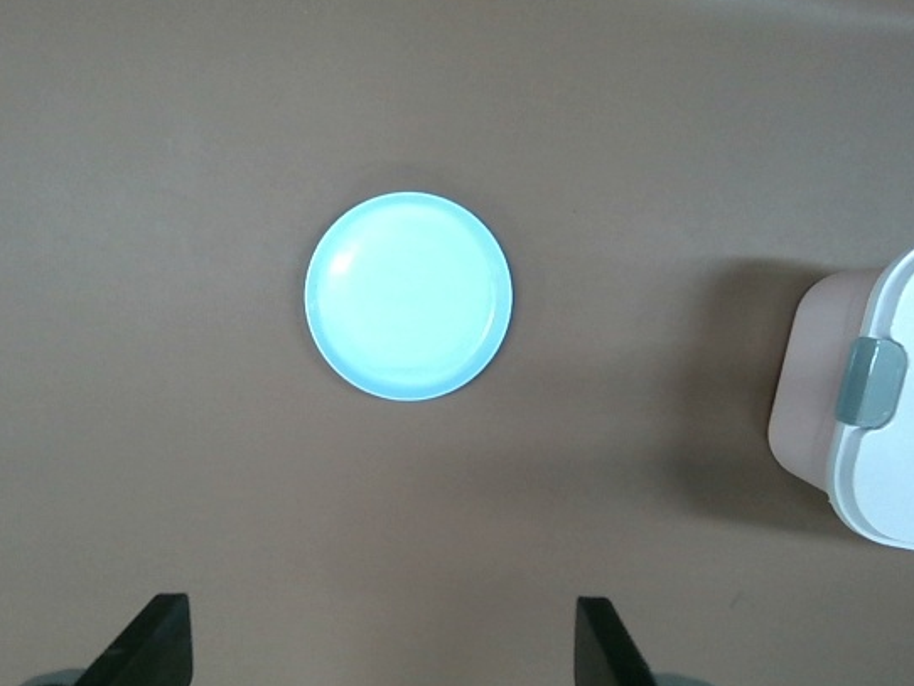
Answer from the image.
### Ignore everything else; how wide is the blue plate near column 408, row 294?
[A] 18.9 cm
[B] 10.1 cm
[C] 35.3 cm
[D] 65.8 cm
A

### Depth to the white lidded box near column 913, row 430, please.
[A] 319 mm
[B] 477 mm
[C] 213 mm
B

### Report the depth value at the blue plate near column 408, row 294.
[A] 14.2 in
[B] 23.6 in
B

